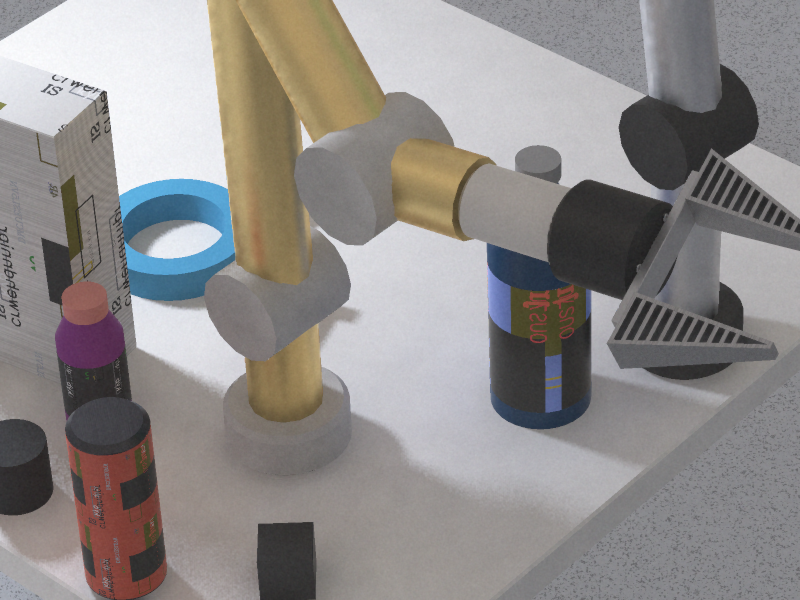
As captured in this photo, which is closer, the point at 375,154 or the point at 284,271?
the point at 375,154

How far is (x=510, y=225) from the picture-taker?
69.89 inches

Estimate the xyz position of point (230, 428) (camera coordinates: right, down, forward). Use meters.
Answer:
(-0.113, 0.086, 2.105)

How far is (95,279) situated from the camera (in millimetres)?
2140

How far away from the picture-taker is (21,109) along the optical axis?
2.064 m

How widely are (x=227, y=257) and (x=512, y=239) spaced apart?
510mm

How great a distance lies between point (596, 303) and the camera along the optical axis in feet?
7.337

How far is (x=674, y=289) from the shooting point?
2.138 meters

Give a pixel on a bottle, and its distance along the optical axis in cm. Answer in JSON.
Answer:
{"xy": [537, 328], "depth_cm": 207.8}

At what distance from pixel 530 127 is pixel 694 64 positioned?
387mm

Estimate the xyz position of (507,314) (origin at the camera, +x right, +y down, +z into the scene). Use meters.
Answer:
(0.071, 0.010, 2.081)

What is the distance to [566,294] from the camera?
2.065 metres

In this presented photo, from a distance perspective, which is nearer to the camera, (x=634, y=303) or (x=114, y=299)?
(x=634, y=303)

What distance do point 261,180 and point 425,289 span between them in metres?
0.310

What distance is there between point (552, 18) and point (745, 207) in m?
1.904

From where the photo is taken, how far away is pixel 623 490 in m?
2.087

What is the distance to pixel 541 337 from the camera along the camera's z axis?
2.083 metres

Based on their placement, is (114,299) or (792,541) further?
(792,541)
